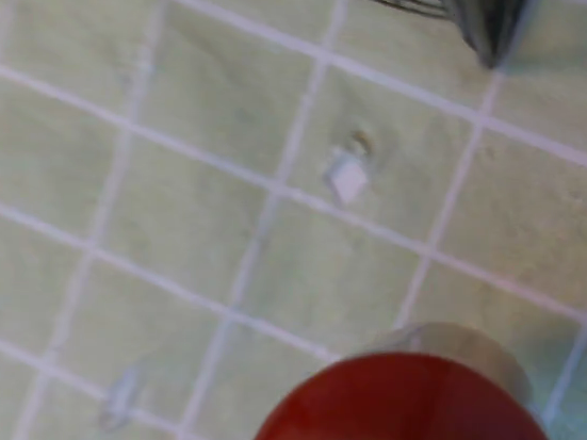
The z-distance from the camera to the point at (36, 398) is 0.312 metres.
The z-distance from the camera to the point at (210, 308) is 0.298 metres.
The z-distance from the camera to the point at (264, 308) is 0.294 metres.
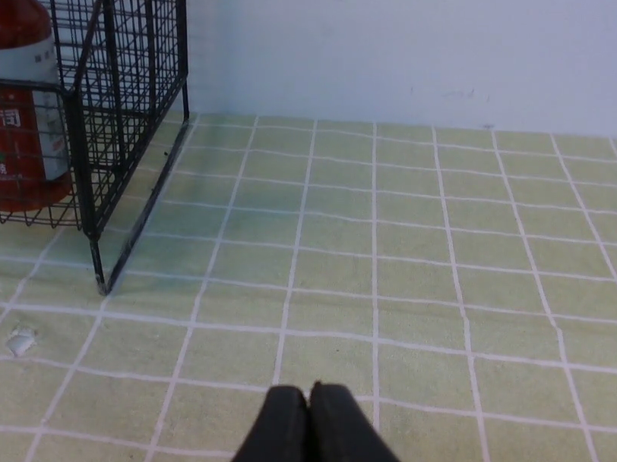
The z-distance from the camera to the point at (387, 89) is 0.588 metres.
The z-distance from the camera to the point at (488, 168) is 0.549 metres.
The z-distance from the camera to the point at (264, 443) is 0.092 metres.
